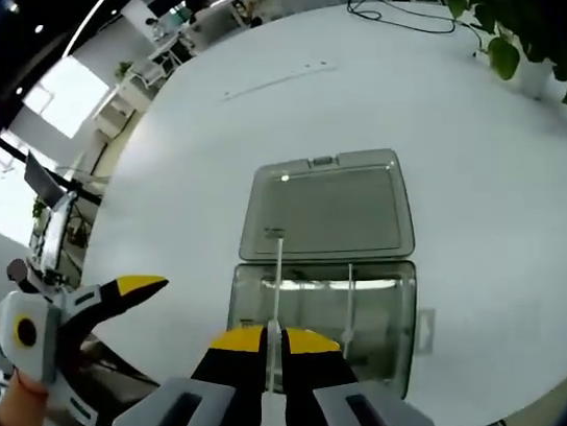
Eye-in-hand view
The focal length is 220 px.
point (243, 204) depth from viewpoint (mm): 289
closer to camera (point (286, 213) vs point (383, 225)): point (383, 225)
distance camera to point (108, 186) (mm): 558
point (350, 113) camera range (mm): 288
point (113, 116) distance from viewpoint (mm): 3090
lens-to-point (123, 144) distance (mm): 2888
